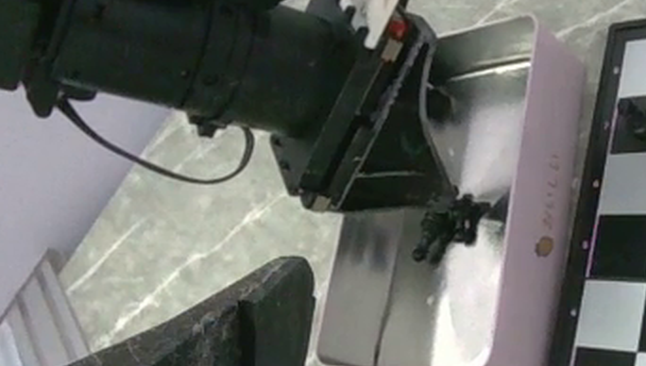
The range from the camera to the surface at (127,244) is 0.723 meters.
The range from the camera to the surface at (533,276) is 0.382 meters.
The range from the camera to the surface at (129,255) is 0.712 meters.
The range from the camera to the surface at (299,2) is 0.675 meters.
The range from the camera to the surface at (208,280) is 0.621 meters.
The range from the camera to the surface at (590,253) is 0.377 meters.
